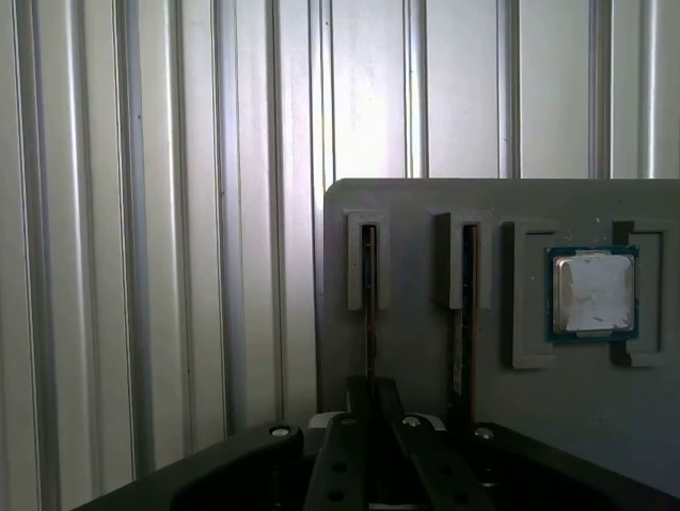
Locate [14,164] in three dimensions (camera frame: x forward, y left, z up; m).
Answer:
(0.172, 0.134, 0.037)

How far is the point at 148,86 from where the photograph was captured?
0.172m

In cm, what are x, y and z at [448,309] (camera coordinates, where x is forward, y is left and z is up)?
(16.5, -4.3, -2.1)

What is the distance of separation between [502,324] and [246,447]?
11.2 cm

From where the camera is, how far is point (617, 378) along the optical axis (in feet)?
0.564

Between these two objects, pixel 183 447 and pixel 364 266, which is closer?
pixel 364 266

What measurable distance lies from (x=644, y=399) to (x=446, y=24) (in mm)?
176

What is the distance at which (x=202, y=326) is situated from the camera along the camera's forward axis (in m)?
0.176

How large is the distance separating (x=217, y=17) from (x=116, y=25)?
4.1 cm

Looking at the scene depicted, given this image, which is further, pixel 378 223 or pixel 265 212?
pixel 265 212

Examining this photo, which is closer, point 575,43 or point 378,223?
point 378,223

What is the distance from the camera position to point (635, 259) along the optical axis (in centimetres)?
16.1

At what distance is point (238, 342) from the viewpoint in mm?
176

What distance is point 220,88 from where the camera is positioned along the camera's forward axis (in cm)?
17.4

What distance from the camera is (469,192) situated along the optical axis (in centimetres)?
16.8

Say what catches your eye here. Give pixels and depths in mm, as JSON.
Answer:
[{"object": "ram", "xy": [369, 288], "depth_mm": 159}, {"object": "grey holder", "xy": [426, 201], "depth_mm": 166}, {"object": "worktop", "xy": [159, 233], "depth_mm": 174}, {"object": "processor", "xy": [591, 294], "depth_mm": 159}]

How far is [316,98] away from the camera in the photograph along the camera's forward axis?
174mm

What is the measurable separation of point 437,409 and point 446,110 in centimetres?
12.3
